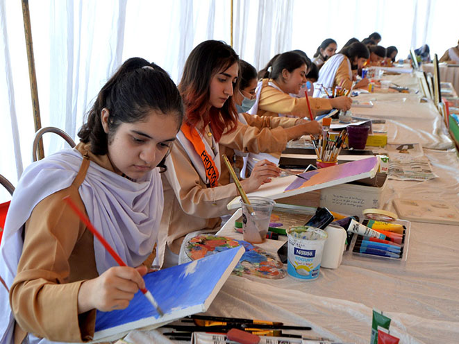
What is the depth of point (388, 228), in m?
1.272
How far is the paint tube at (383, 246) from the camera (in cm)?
115.9
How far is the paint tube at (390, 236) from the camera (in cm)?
120.7
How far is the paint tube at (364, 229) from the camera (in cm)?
120.0
